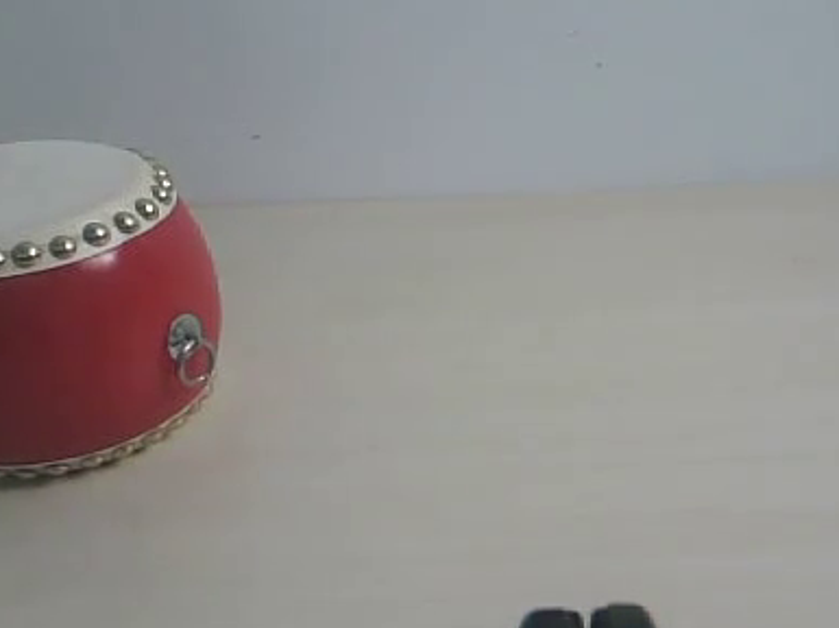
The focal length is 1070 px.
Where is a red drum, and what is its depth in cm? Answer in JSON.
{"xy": [40, 312], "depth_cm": 38.6}
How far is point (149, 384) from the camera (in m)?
0.431
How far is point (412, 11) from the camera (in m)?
0.623
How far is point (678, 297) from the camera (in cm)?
56.8
